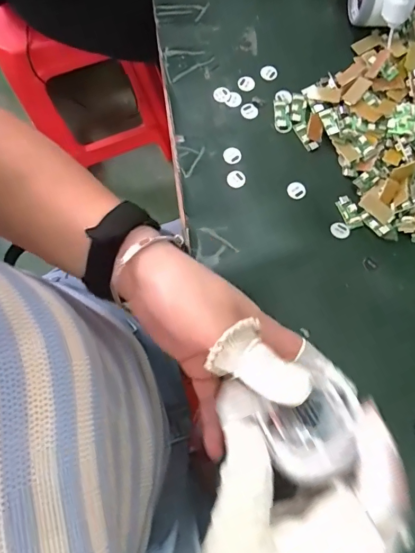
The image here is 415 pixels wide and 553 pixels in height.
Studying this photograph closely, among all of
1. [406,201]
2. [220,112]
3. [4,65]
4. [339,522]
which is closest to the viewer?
[339,522]

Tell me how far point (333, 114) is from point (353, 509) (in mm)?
334

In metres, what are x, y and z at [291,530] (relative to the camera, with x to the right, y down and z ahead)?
(0.043, 0.127, 0.209)

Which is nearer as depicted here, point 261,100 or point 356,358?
point 356,358

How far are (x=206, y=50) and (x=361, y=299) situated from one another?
0.304 m

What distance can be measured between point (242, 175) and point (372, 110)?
0.474 ft

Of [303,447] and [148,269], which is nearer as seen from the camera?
[303,447]

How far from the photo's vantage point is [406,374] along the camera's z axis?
345 millimetres

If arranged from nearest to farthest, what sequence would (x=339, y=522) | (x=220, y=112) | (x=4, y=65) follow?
1. (x=339, y=522)
2. (x=220, y=112)
3. (x=4, y=65)

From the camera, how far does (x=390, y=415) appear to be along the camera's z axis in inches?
13.49

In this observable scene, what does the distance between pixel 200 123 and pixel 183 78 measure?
5.6cm

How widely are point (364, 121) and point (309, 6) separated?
172 mm

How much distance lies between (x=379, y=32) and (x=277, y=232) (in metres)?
0.269

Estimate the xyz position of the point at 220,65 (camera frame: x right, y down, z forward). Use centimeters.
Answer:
(1.5, -22.4, 40.9)

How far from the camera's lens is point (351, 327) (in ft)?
1.170

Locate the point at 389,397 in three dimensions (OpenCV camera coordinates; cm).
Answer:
(15.9, 10.4, 34.5)

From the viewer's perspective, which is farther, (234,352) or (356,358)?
(356,358)

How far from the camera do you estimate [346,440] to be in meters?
0.217

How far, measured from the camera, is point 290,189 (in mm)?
372

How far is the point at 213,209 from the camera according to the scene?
36.5 cm

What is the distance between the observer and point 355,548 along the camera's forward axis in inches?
7.82

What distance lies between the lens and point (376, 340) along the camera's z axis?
1.157ft

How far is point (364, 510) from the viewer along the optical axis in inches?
7.95
